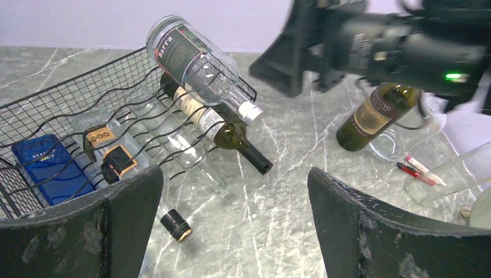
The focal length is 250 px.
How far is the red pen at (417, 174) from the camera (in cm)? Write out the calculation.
Physical size ≈ 10.0 cm
Edge pixels: (397, 163), (434, 185)
Size in the image = √((434 - 397)² + (185 - 163)²) = 43 px
Distance = focal length · physical size / size in the image = 250 · 10.0 / 43 = 58.1 cm
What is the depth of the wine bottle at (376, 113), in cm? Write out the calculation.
Physical size ≈ 6.9 cm
Edge pixels: (365, 100), (387, 127)
Size in the image = √((387 - 365)² + (127 - 100)²) = 35 px
Distance = focal length · physical size / size in the image = 250 · 6.9 / 35 = 49.3 cm
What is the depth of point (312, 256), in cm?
46.1
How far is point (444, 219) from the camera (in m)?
0.556
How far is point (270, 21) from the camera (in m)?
0.638
